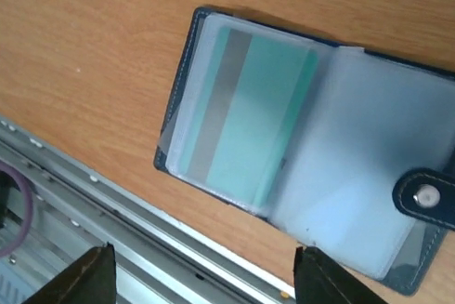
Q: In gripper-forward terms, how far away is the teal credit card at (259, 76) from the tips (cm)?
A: The teal credit card at (259, 76) is 11 cm ahead.
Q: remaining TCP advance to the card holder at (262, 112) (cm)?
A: Around 10 cm forward.
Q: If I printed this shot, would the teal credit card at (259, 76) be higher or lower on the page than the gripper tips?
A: In the shot, the teal credit card at (259, 76) appears higher than the gripper tips.
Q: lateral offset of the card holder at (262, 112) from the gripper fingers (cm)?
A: From here, 3 cm to the right.
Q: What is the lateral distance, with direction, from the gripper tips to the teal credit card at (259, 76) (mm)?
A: Around 27 mm to the right.
